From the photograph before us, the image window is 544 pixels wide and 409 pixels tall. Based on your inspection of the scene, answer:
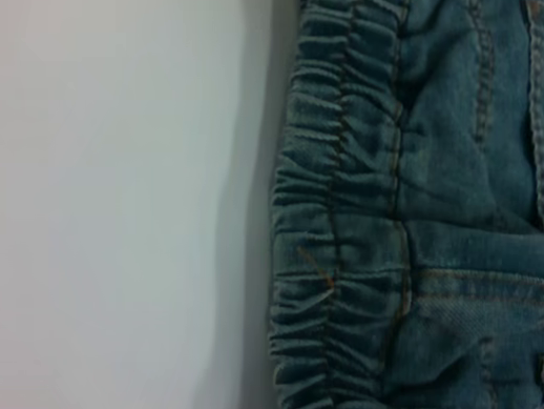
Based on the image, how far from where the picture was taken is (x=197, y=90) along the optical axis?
20.6 centimetres

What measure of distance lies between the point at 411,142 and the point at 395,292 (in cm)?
5.7

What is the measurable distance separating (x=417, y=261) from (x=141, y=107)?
0.108m

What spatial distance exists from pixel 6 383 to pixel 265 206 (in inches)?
3.74

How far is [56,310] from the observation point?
6.70 inches

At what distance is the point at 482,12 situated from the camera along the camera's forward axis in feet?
0.905

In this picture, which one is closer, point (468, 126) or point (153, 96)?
point (153, 96)

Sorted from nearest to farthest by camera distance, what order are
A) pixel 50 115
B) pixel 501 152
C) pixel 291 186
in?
pixel 50 115
pixel 291 186
pixel 501 152

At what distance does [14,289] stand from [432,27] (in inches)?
7.06

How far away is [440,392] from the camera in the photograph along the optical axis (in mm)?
230

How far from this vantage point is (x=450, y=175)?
247 millimetres

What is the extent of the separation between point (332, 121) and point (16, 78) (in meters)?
0.105

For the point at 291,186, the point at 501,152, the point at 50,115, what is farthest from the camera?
the point at 501,152

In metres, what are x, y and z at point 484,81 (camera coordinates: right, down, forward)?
(0.086, -0.050, 0.267)

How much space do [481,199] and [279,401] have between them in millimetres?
116

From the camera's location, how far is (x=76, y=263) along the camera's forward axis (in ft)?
0.575

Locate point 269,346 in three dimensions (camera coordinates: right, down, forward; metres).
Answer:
(-0.001, 0.045, 0.204)

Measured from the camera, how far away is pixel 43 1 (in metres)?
0.183

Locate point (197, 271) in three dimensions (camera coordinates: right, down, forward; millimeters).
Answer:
(-23, 21, 195)

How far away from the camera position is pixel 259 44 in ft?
0.731

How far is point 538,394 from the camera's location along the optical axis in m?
0.258

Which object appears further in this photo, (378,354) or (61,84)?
(378,354)

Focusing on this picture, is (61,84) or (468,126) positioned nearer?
(61,84)
